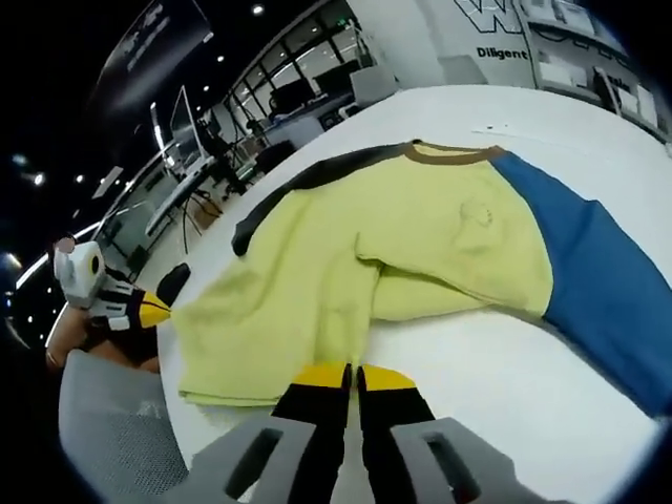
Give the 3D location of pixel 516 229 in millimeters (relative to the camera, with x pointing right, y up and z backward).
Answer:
(127, 25, -131)

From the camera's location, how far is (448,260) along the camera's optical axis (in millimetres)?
141

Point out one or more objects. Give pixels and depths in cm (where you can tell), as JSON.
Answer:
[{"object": "blue sleeve", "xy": [599, 284]}, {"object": "shirt", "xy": [368, 252], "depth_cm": 17.2}]

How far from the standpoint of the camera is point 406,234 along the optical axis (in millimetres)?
174

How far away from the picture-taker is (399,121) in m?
0.416

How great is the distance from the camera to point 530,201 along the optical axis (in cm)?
14.0

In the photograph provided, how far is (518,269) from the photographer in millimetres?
113

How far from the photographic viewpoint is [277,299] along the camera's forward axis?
182 millimetres

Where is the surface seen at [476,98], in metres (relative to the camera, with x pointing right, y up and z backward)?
(0.351, 0.453, -0.404)

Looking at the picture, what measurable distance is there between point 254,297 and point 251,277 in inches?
0.86

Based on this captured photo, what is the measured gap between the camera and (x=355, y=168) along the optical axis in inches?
11.47

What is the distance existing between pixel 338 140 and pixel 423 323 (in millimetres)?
482

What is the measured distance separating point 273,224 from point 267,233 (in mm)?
14

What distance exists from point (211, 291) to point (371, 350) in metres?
0.197

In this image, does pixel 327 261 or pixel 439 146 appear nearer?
pixel 327 261

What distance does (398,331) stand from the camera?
0.129 metres

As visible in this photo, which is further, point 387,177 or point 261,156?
point 261,156

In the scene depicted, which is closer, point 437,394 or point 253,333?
point 437,394
